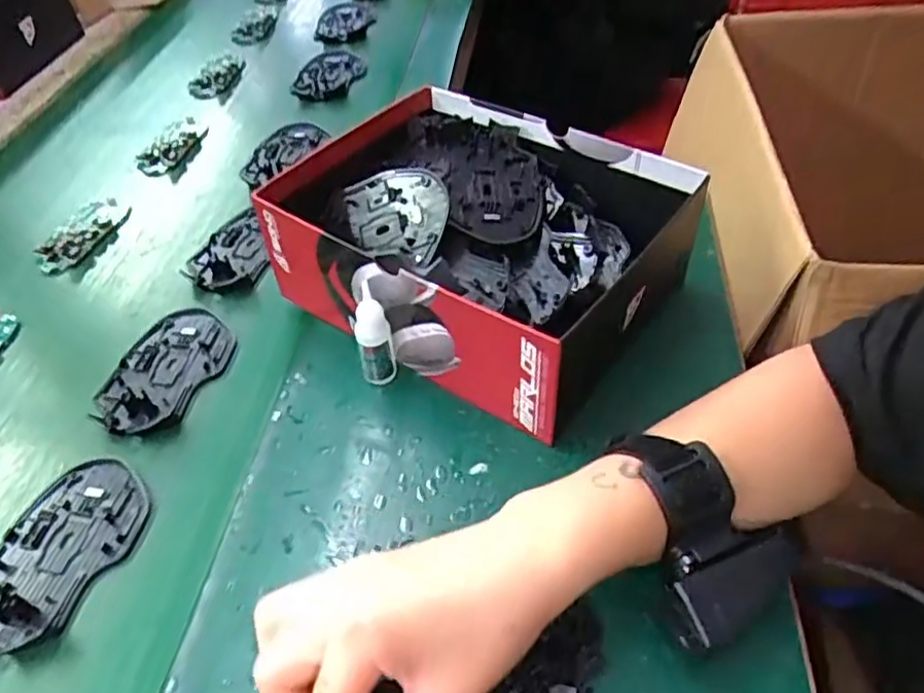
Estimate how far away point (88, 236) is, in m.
0.59
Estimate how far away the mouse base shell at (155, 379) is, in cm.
47.3
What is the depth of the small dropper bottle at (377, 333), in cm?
42.8
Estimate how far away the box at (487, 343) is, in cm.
46.9
